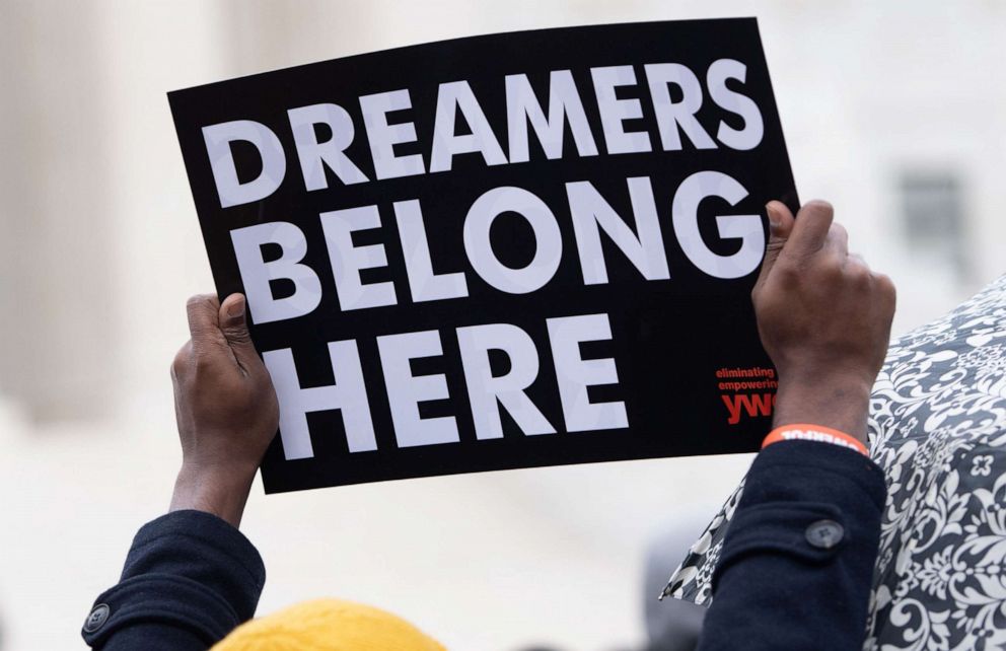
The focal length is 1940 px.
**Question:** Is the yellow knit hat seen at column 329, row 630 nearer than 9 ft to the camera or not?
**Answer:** yes

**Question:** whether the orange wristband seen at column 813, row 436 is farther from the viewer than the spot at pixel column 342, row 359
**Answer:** no

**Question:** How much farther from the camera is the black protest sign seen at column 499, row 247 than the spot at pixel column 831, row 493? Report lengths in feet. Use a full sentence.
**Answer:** Relative to the spot at pixel column 831, row 493, the black protest sign seen at column 499, row 247 is further back by 1.0 ft.

